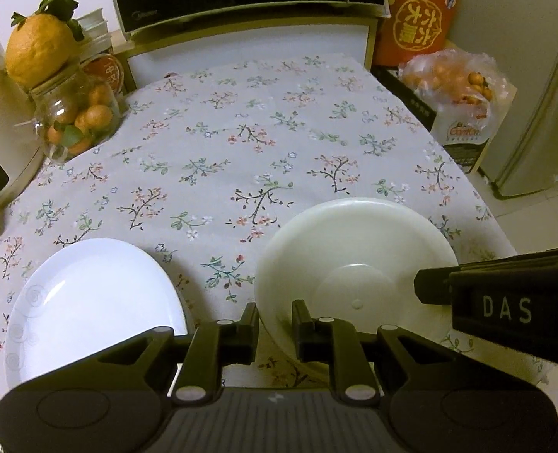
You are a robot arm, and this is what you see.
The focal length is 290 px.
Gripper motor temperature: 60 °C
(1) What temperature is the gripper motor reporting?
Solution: 60 °C
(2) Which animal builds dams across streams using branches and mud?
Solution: The beaver
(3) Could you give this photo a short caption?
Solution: Robot gripper above a flowered tablecloth
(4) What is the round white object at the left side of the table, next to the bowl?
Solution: Plate
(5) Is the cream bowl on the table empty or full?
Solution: Empty
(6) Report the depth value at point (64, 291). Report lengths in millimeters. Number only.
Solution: 182
